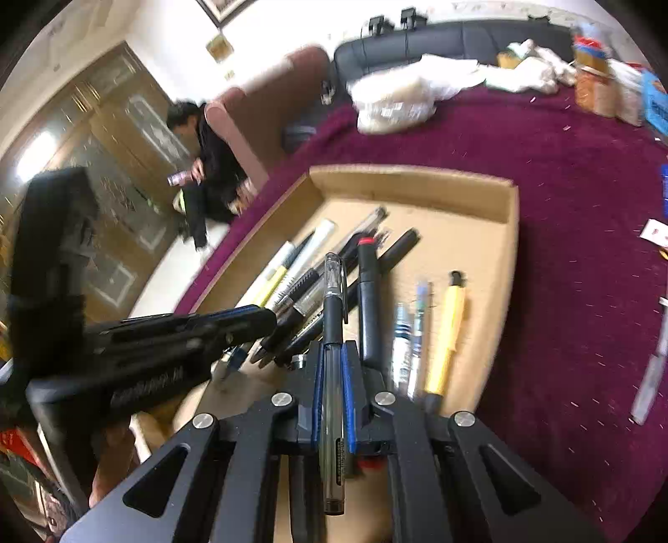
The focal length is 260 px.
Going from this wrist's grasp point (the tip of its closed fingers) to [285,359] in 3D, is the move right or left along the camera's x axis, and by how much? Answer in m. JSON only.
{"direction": "left", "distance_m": 0.034}

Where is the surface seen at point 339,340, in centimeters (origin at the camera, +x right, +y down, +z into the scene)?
(0.3, 2.9, 12.4)

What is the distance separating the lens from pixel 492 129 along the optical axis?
9.38 inches

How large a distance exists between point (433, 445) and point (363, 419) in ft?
0.081

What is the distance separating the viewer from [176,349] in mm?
89

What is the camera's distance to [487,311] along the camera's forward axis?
13.7cm

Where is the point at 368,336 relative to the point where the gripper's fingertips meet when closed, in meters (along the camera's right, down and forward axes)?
(0.019, -0.005, 0.011)

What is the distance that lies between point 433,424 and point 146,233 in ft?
10.378

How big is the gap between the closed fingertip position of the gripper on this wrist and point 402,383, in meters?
0.042

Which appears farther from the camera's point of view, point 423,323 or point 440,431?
point 423,323

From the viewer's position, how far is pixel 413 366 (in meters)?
0.135

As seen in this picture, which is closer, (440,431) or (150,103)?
(440,431)

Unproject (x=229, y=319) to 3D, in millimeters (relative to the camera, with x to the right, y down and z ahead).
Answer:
(-58, 21, 134)

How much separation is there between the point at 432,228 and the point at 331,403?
0.513ft

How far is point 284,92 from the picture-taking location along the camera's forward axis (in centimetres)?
115.9

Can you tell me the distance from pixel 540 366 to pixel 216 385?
205 millimetres

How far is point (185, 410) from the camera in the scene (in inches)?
7.33

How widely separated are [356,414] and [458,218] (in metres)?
0.175

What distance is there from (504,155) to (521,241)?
12.7 centimetres

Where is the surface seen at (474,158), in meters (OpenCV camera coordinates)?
(0.153, -0.133, 0.224)

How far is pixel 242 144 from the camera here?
1149 millimetres

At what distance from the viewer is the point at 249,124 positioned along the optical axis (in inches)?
42.81

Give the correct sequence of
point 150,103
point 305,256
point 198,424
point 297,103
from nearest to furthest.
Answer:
point 198,424
point 305,256
point 297,103
point 150,103

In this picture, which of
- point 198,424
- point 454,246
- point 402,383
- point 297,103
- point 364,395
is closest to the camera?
point 198,424

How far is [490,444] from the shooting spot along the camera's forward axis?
0.053 meters

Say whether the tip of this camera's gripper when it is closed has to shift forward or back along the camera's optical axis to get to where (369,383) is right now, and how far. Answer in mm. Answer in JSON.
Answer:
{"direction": "back", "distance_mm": 35}

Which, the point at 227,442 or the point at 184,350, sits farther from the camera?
the point at 184,350
